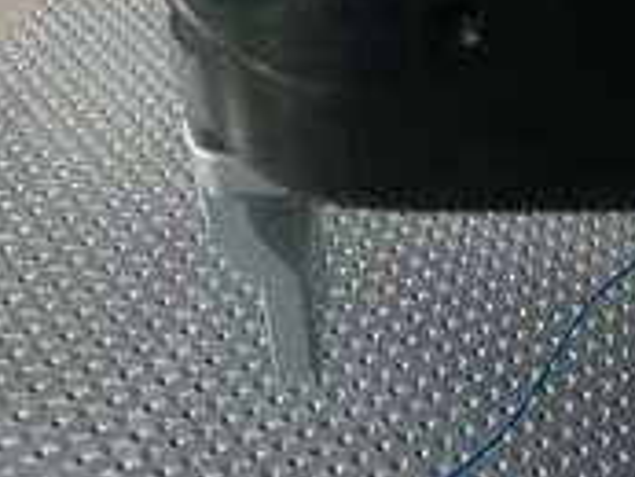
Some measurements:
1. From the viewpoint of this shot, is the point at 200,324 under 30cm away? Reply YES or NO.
NO.
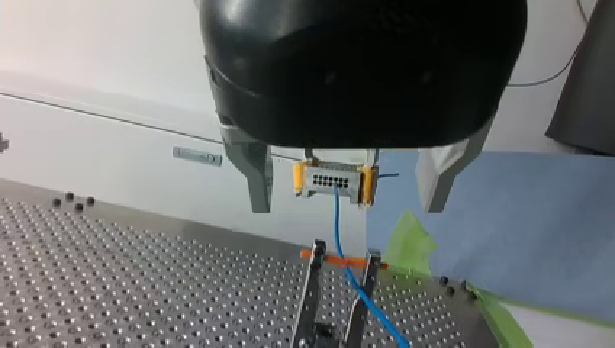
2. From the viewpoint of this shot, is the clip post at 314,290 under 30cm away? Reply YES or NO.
YES.
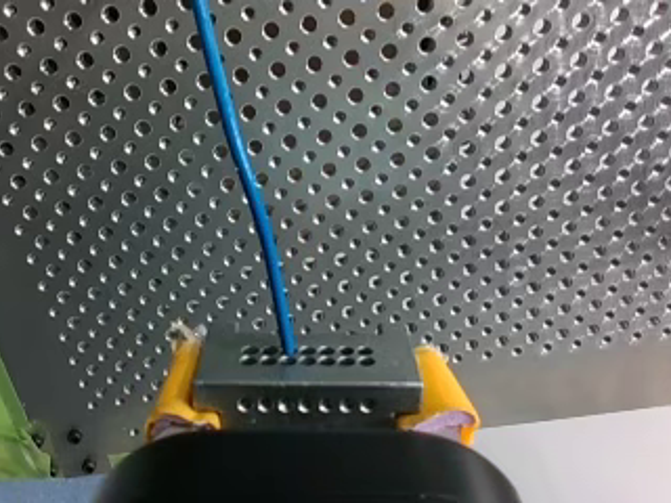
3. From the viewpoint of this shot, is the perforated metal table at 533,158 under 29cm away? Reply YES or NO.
NO.
